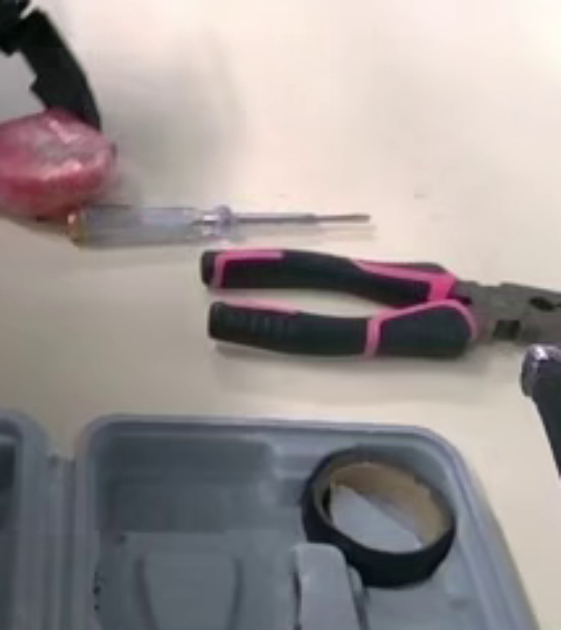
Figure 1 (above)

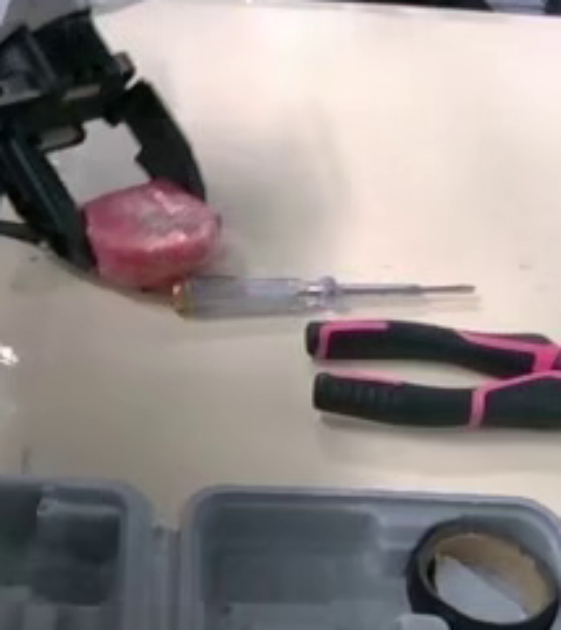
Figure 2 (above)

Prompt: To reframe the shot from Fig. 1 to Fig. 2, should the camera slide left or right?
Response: Left.

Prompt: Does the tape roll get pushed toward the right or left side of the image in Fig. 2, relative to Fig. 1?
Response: Right.

